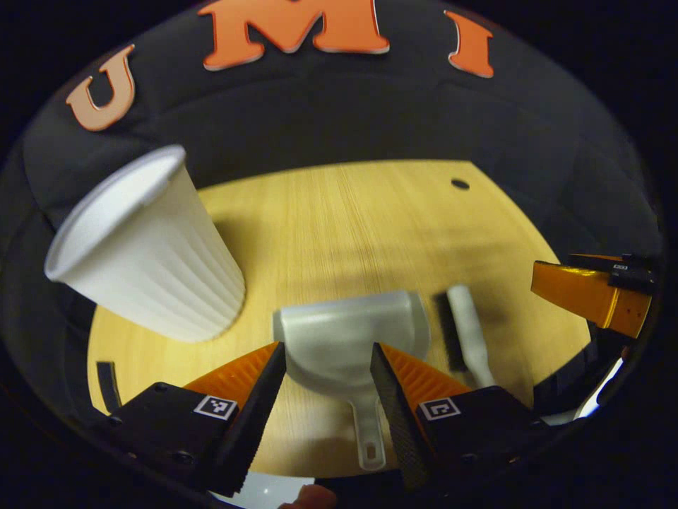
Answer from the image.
Can you tell how far the surface at (257, 372) is from the camera? (in inches)
Roughly 4.1 in.

Does the surface at (204, 402) sit beyond the 1.3 in mark from the camera? True or false?
True.

How far off is the surface at (231, 365) from whoever took this picture? (in inches)
Around 4.2 in.

